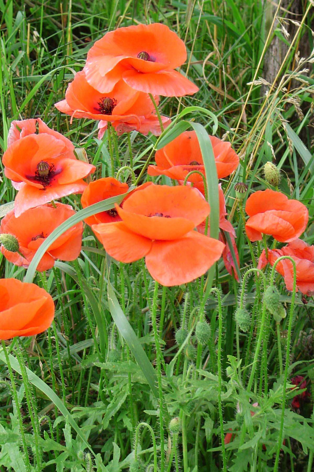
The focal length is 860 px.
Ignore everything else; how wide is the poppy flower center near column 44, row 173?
21 mm
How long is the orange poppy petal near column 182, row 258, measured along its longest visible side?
around 42 mm
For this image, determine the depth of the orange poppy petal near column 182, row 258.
Roughly 455 mm from the viewpoint.
